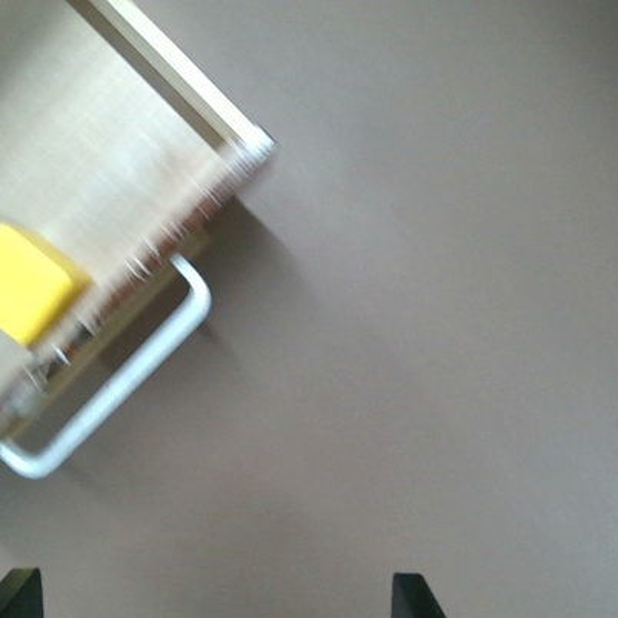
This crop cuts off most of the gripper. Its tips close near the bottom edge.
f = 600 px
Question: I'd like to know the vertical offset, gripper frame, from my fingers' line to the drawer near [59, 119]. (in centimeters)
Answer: Up 19 centimetres

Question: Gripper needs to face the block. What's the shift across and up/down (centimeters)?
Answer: Left 13 centimetres, up 9 centimetres

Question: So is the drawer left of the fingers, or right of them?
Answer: Left

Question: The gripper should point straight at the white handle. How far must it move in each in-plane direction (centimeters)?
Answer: Left 3 centimetres, up 7 centimetres

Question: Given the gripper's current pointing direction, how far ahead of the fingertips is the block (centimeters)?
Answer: 19 centimetres

